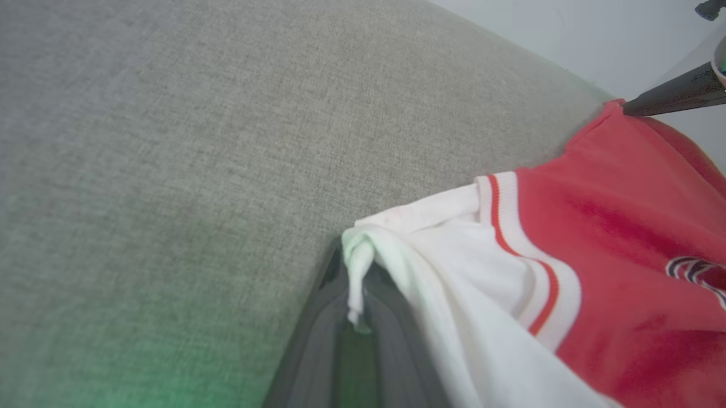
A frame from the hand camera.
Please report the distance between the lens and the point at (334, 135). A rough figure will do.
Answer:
Around 0.11 meters.
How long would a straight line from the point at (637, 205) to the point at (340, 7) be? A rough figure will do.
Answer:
Around 0.19 meters.
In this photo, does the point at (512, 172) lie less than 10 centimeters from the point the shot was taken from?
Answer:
Nope.
